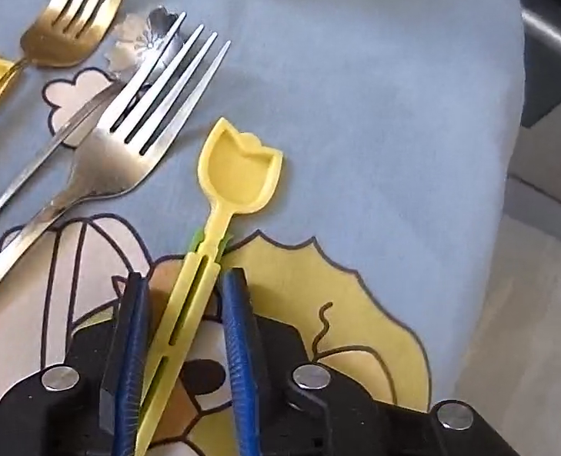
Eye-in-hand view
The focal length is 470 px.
The spot at (x=114, y=146) appears at a camera distance of 5.3 in.
The distance from the camera to the spot at (x=381, y=396) is 5.2 in.
Of the spot at (x=77, y=132) and the spot at (x=474, y=364), the one in front from the camera's view is the spot at (x=77, y=132).
In the real scene, the spot at (x=225, y=52) and the spot at (x=474, y=364) are separated by 28.5 in, point to point.
Between the spot at (x=108, y=265) and the spot at (x=476, y=1), the more distant from the lens is the spot at (x=476, y=1).
The spot at (x=225, y=52) is at a depth of 6.1 in.
From the spot at (x=476, y=1) to the spot at (x=108, y=265) it is 7.7 in.
